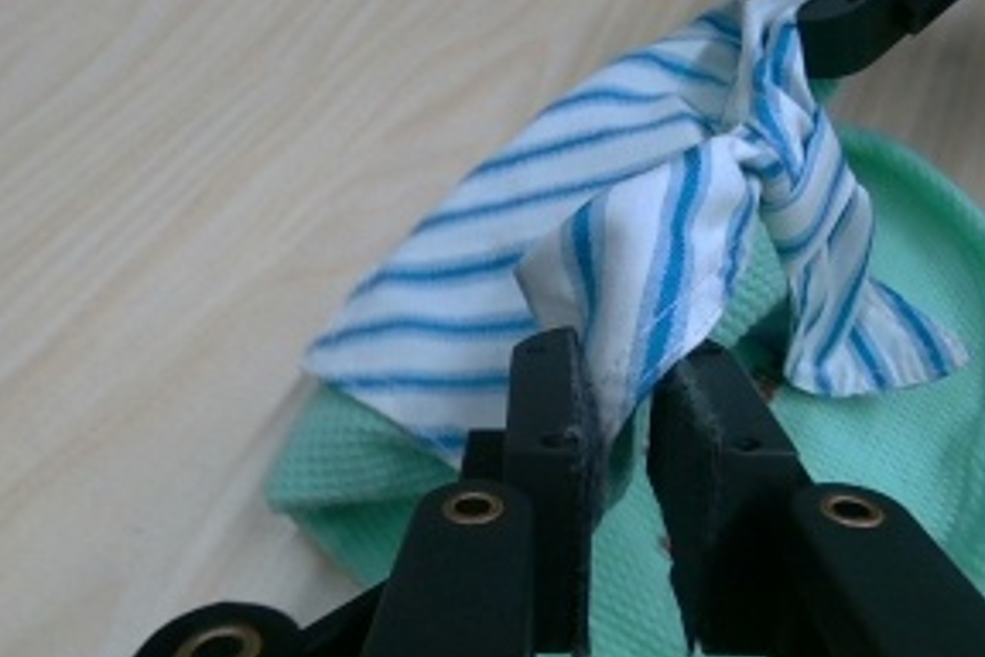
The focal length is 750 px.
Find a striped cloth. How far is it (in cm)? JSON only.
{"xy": [589, 234], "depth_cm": 9.8}
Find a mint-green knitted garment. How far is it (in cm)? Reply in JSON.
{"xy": [935, 443], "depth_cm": 17.7}
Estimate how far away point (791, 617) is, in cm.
7.0
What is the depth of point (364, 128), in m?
0.221
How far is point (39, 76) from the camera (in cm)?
22.3
